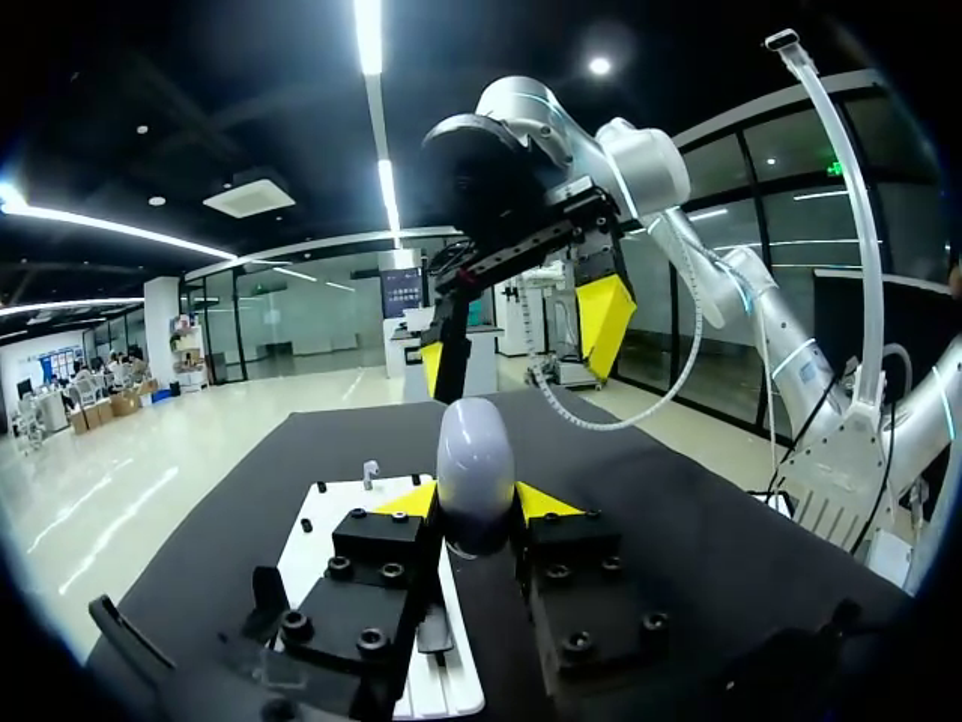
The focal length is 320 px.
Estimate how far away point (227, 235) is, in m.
3.155
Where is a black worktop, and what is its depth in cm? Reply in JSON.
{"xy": [678, 518], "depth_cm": 24.4}
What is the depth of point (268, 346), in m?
4.396
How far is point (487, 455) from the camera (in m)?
0.092
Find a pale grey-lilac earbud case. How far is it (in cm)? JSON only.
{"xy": [472, 448], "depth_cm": 9.2}
